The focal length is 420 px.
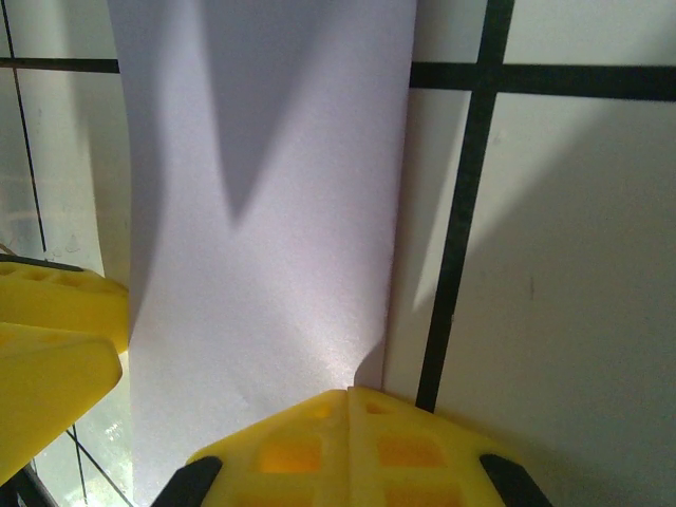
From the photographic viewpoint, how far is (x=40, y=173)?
0.182 metres

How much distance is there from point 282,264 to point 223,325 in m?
0.034

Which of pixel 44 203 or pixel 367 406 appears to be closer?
pixel 367 406

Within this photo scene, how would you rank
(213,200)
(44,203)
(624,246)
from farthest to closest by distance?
1. (44,203)
2. (213,200)
3. (624,246)

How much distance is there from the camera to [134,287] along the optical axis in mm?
147

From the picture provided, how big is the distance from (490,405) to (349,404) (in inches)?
1.03

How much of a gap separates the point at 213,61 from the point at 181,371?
97 mm

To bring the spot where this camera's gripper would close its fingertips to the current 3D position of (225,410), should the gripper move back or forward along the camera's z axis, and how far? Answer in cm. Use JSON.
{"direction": "forward", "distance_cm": 3.6}

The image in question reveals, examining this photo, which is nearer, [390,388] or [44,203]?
[390,388]

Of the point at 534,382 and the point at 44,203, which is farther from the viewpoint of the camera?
the point at 44,203

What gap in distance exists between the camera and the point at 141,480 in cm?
18.3

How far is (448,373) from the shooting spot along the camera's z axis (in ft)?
0.254

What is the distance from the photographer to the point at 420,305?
78 mm

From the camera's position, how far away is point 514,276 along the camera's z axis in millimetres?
66

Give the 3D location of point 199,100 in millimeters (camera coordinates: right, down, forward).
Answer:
(-35, -39, 104)

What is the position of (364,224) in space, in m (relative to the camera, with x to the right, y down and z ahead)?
(0.005, -0.007, 0.081)

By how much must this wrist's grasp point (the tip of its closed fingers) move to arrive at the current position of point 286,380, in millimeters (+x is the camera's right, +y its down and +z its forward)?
(-15, -3, 14)

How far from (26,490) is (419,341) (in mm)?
418

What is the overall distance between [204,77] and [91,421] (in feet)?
0.652

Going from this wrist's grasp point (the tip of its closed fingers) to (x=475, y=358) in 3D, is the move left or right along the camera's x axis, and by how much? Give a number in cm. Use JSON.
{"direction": "right", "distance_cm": 2.2}

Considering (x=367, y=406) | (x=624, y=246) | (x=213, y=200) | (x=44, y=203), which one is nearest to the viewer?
(x=624, y=246)

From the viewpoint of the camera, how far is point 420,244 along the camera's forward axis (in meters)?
0.075

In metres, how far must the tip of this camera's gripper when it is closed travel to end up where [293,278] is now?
0.032

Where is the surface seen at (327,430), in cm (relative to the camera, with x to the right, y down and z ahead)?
(-0.2, 3.0, 7.2)

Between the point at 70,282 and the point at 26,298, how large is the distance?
15 millimetres

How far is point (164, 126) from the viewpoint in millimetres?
116

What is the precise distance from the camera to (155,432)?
163 millimetres
